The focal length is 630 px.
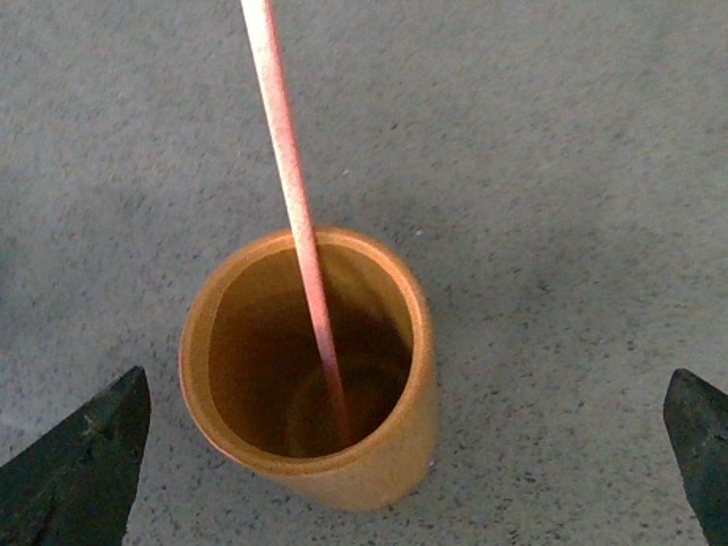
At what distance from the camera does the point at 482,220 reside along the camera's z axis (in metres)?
0.357

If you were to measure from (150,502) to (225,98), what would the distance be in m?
0.255

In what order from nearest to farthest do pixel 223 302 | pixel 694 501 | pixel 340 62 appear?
pixel 694 501 < pixel 223 302 < pixel 340 62

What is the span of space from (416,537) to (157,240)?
22.1 centimetres

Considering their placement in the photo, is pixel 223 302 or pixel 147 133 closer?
pixel 223 302

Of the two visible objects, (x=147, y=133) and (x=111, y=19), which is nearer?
(x=147, y=133)

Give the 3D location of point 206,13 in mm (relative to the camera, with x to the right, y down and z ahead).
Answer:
(-118, -194, 455)

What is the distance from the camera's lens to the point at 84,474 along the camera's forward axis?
77mm

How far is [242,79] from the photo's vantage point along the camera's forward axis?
0.423m

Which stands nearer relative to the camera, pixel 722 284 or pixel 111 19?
pixel 722 284

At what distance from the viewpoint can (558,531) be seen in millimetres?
288

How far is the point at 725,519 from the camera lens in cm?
8.9

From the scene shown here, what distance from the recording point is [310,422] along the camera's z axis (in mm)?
312

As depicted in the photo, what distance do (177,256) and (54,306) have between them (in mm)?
78

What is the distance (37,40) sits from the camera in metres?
0.464

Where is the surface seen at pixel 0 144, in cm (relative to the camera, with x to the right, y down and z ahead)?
(-25.3, -9.0, 42.3)

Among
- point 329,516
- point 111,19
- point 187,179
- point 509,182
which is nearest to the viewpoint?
point 329,516

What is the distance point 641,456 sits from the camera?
0.974 ft

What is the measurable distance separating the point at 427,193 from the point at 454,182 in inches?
0.68

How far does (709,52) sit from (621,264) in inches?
6.44

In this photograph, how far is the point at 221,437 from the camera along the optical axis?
0.627 ft

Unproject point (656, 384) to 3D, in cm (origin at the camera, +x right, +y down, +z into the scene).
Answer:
(14.1, 5.4, 31.0)

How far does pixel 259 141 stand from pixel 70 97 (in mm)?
152
